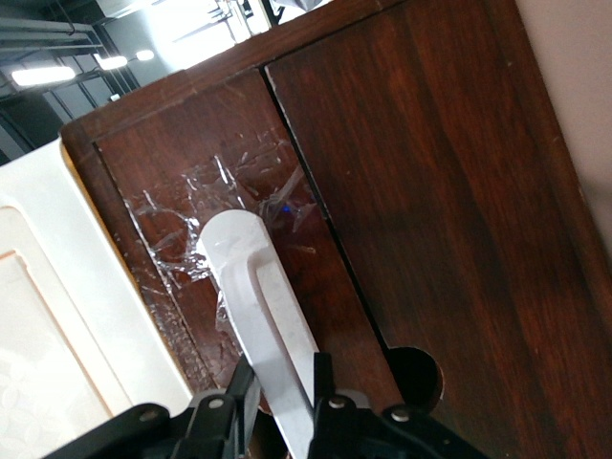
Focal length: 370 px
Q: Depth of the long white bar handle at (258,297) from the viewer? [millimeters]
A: 145 mm
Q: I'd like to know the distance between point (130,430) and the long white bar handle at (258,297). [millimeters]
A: 61 mm
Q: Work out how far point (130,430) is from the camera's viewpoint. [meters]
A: 0.098 m
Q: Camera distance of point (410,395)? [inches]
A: 7.5 in
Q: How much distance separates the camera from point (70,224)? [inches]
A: 6.5 in
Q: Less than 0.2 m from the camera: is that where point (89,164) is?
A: yes
